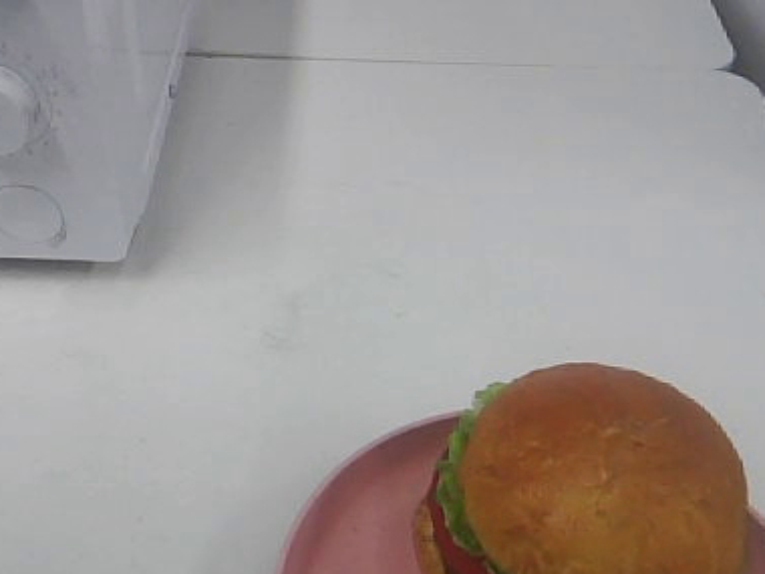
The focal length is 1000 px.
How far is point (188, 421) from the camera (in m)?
0.460
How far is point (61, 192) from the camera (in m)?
0.487
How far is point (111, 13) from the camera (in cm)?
46.4
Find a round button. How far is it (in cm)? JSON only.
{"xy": [25, 214], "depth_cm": 49.6}
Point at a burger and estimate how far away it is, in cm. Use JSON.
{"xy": [584, 506], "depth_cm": 31.4}
